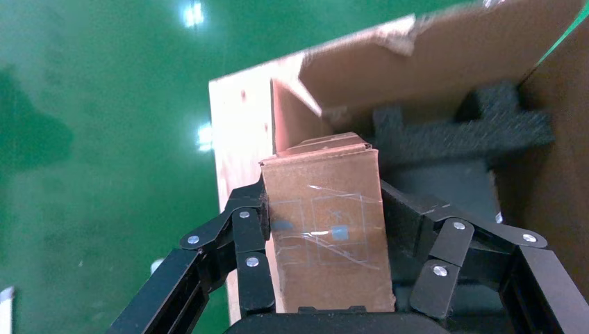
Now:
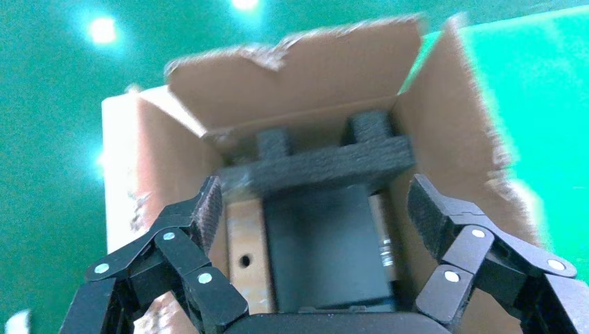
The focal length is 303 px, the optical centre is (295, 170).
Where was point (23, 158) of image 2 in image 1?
[142, 132]
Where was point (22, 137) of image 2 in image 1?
[139, 115]
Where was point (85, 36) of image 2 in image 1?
[179, 22]
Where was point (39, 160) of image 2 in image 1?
[154, 134]
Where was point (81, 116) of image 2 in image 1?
[182, 95]
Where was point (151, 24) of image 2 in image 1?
[233, 4]
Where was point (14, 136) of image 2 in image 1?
[133, 115]
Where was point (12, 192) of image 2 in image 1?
[137, 160]
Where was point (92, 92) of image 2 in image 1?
[188, 73]
